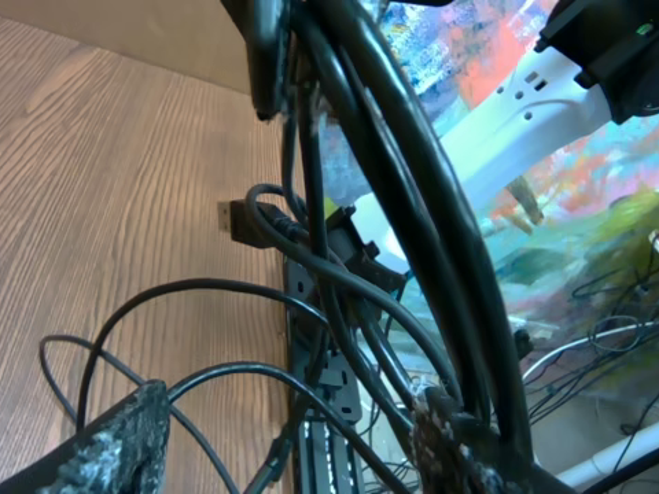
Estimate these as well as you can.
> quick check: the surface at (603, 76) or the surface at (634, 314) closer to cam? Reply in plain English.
The surface at (603, 76), I think.
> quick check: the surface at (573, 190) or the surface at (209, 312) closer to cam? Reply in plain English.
The surface at (209, 312), I think.
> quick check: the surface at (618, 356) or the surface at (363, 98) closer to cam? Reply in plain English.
The surface at (363, 98), I think.
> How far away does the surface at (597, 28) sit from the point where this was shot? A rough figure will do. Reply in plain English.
305 mm, roughly.
